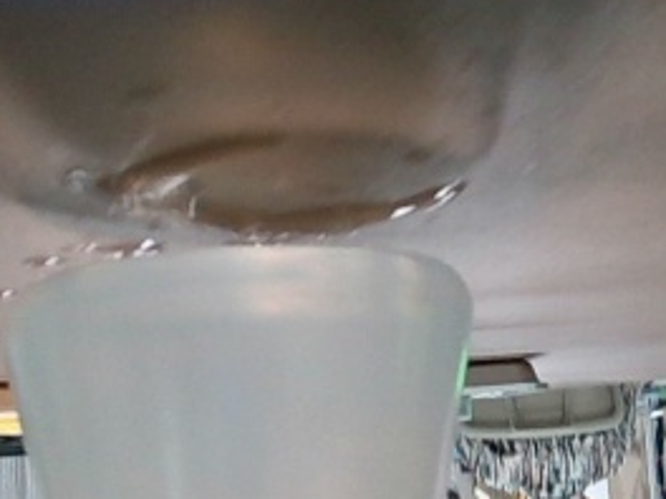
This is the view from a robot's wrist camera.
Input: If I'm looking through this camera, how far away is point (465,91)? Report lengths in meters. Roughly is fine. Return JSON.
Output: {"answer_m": 0.11}
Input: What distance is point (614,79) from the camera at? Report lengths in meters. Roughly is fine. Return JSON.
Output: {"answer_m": 0.11}
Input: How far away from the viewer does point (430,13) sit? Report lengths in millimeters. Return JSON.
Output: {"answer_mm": 90}
